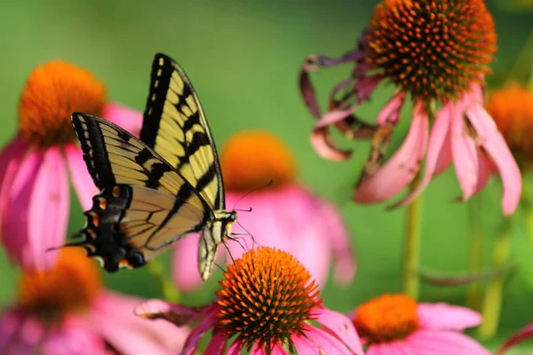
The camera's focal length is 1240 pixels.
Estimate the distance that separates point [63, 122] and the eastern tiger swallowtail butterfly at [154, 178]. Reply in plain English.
The Euclidean distance from point [63, 122] to the eastern tiger swallowtail butterfly at [154, 178] measures 64 millimetres.
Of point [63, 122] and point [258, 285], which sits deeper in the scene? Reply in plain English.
Out of point [63, 122] and point [258, 285], the one further from the camera is point [63, 122].
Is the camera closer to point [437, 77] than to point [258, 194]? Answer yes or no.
Yes
